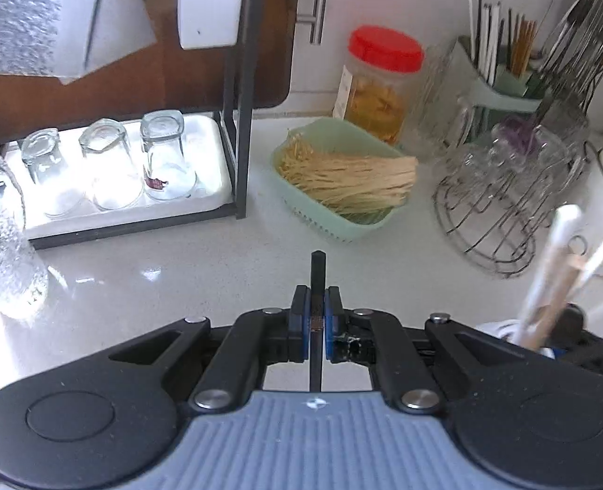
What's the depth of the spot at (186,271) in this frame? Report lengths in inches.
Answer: The spot at (186,271) sits about 13 in away.
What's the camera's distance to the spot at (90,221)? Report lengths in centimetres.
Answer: 32 cm from the camera.
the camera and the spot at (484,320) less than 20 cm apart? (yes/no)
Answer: No.
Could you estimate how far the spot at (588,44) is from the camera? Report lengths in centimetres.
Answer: Around 38 cm.
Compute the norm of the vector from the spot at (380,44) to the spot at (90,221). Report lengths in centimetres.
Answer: About 37 cm.
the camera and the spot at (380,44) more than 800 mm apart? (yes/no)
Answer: No.
